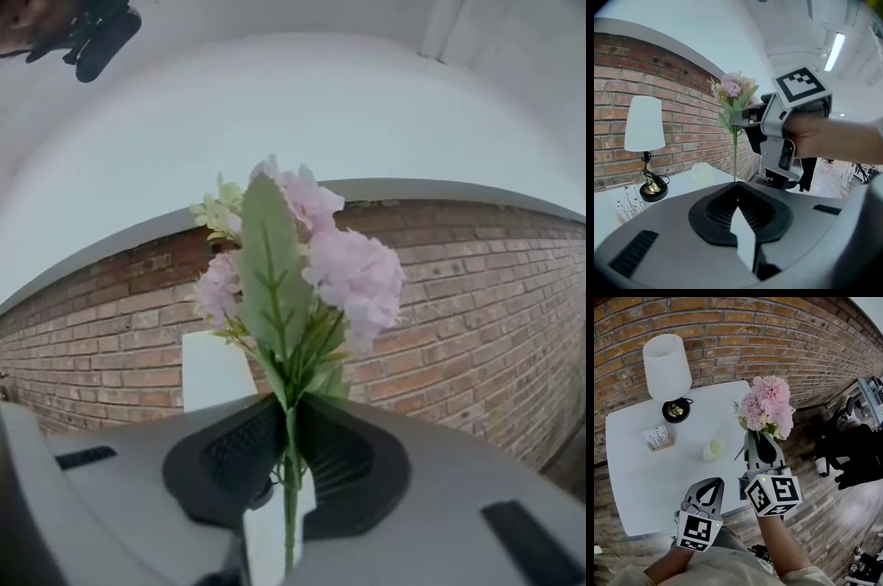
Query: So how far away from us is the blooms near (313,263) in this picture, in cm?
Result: 8.3 cm
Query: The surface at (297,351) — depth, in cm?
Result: 9.5 cm
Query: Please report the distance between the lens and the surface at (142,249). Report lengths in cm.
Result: 54.2 cm
